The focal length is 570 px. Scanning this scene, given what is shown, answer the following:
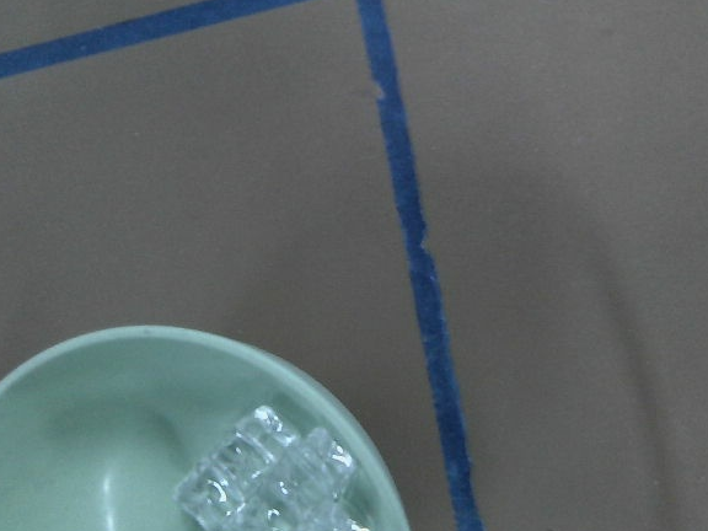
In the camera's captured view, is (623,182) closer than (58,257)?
Yes

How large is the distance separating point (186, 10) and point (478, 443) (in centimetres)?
19.7

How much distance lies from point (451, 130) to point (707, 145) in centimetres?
8.8

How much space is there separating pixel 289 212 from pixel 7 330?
0.408 feet

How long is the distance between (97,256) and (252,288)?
0.06 metres

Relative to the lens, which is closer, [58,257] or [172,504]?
[172,504]

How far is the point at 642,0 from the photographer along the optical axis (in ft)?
0.65

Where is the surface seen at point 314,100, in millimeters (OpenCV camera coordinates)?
(-15, -62, 213)

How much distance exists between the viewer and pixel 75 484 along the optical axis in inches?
7.69

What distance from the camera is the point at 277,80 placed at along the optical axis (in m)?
0.21

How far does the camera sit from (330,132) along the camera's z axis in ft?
0.70

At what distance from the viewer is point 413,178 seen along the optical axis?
0.21 m

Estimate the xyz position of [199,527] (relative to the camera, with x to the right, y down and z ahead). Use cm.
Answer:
(-5.3, 9.0, 19.5)

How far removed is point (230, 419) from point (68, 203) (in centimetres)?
10.9

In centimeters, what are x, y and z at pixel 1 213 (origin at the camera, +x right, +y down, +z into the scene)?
(-14.2, -2.1, 23.0)

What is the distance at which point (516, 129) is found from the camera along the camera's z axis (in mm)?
203

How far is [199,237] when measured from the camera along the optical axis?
0.22 metres

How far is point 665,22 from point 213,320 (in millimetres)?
195

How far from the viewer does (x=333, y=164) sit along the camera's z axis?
0.695 ft

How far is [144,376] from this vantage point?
19.0 cm
